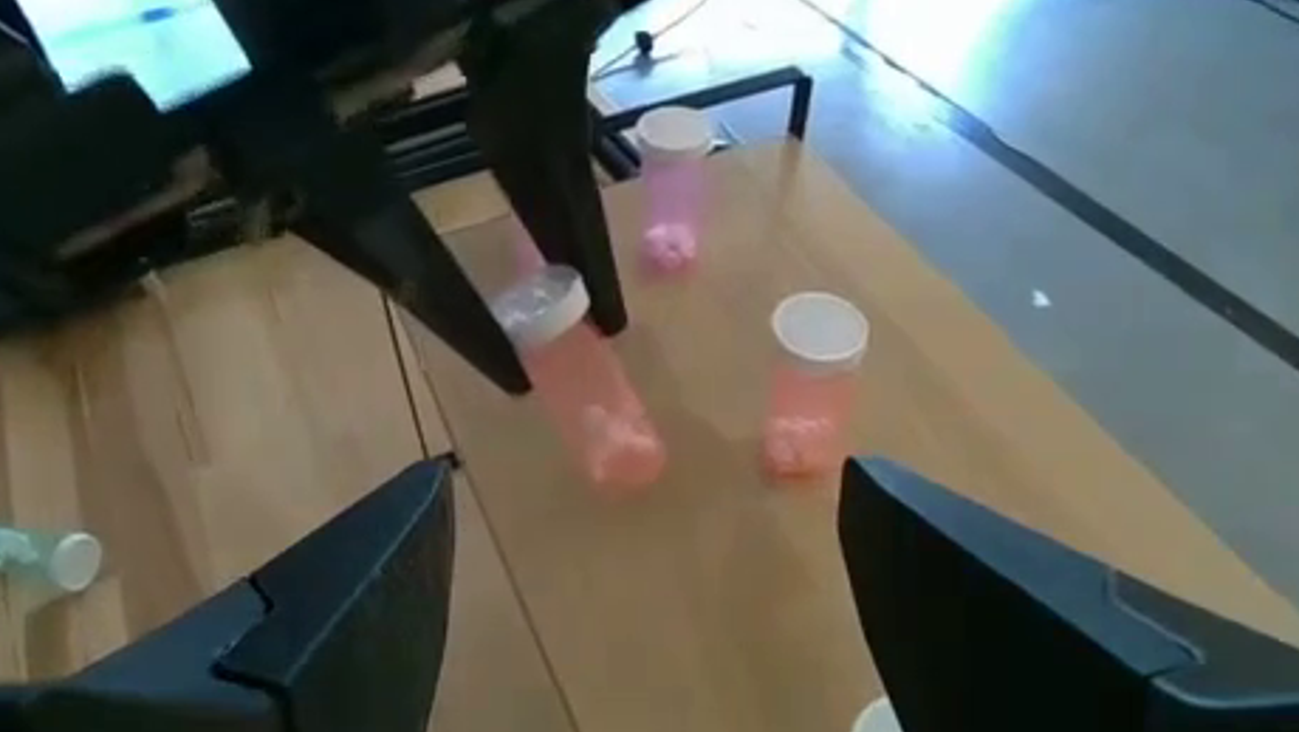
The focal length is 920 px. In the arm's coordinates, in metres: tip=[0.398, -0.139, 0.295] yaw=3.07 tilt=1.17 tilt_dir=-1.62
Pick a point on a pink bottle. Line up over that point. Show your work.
Pink bottle: pixel (585, 380)
Spot straight below the gripper: below the image
Gap right in the image: about -0.012 m
Gap up in the image: about 0.096 m
Image right, in the arm's axes = (cos(yaw), sin(yaw)) = (cos(3.07), sin(3.07)) = (-0.997, 0.072)
Image up, in the arm's axes = (-sin(yaw), cos(yaw)) = (-0.072, -0.997)
Move = gap right * image right + gap up * image up = -0.012 * (-0.997, 0.072) + 0.096 * (-0.072, -0.997) = (0.005, -0.097) m
New position = tip + move = (0.398, -0.139) + (0.005, -0.097) = (0.403, -0.236) m
Length of the move = sqrt(0.005^2 + (-0.097)^2) = 0.097 m
Already lined up (within 0.02 m)? 0.097 >= 0.02, so no
